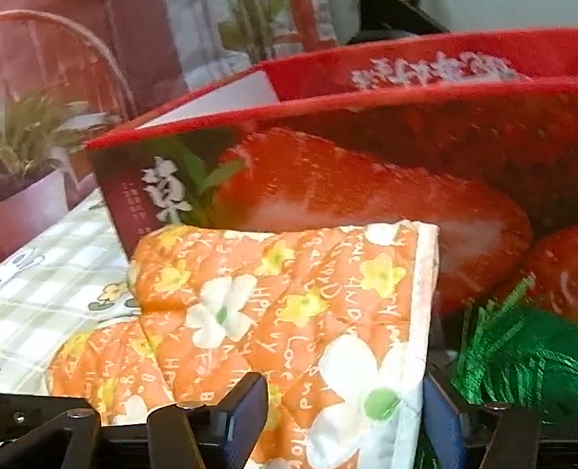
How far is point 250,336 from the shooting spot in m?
0.180

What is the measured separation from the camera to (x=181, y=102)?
0.364 metres

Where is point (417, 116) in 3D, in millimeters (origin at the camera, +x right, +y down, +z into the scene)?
(49, -47, 188)

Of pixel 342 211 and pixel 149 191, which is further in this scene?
pixel 149 191

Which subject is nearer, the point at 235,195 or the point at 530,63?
the point at 235,195

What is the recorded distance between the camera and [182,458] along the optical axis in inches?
2.93

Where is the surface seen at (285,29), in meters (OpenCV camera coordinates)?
(-0.014, -0.406, 0.938)

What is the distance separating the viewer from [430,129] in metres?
0.188

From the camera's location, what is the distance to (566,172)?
6.67 inches

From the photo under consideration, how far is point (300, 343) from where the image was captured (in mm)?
161

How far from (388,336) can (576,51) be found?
0.312 metres

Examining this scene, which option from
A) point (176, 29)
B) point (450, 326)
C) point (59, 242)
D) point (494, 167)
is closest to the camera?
point (494, 167)

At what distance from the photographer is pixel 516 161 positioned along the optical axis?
0.177 meters

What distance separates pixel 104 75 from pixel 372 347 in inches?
27.18

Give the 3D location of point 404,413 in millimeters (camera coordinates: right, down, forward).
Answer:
(31, 49, 130)

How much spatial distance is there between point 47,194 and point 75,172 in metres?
0.054

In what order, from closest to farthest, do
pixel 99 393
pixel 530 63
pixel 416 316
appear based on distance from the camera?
1. pixel 416 316
2. pixel 99 393
3. pixel 530 63

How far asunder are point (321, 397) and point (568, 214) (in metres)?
0.121

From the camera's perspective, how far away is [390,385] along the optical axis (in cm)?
13.7

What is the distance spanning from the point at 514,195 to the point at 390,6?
0.983 metres

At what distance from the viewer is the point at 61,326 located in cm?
36.8

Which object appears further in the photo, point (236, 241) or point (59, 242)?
point (59, 242)

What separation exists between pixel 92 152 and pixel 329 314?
196 mm
